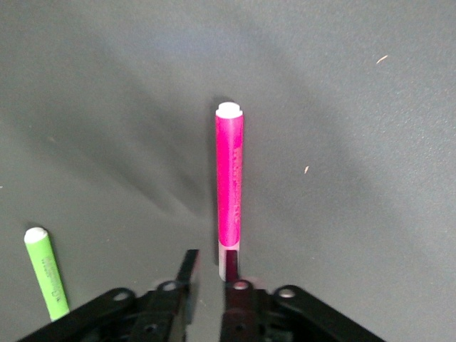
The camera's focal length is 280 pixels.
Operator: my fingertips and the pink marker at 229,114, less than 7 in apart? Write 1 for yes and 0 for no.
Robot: 1
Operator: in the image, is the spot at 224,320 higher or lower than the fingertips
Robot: lower
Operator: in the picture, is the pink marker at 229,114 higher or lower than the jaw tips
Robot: higher
